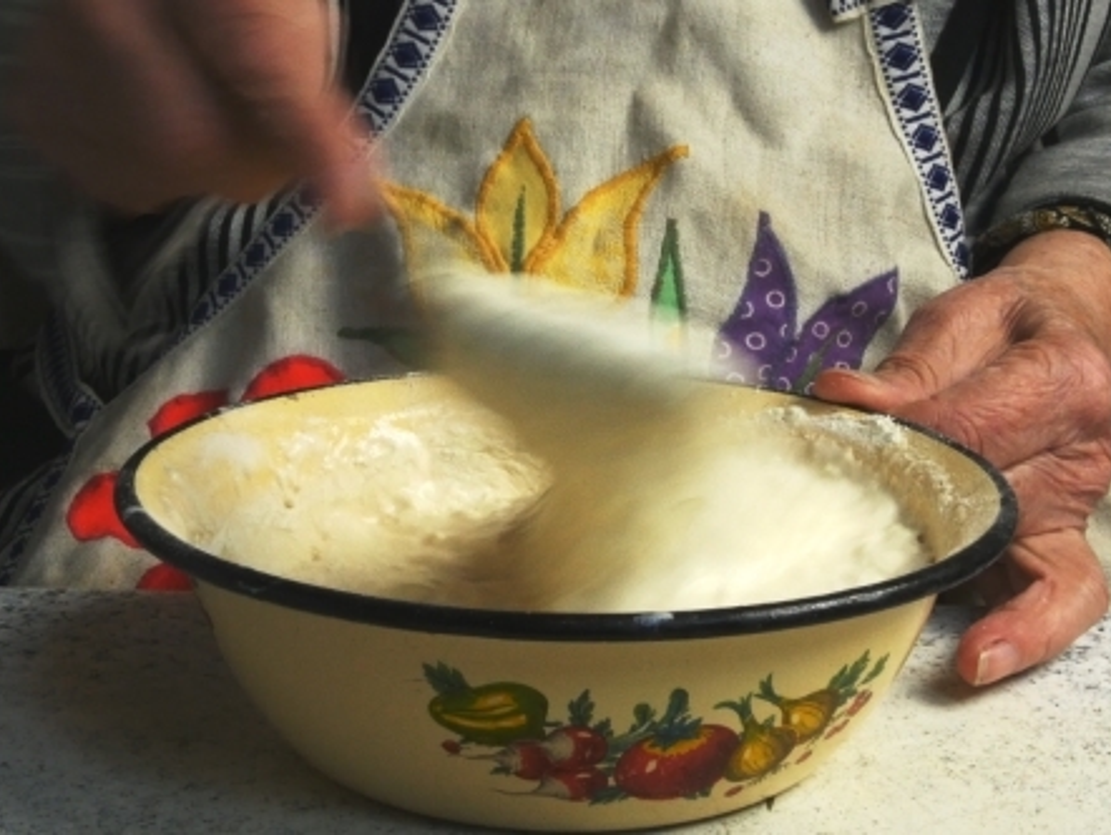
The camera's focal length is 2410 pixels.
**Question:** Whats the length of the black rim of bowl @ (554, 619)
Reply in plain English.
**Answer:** Along its longest axis, the black rim of bowl @ (554, 619) measures 0.265 m.

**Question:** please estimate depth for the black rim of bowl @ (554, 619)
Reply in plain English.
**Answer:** Measured from the camera, the black rim of bowl @ (554, 619) is 0.733 m away.

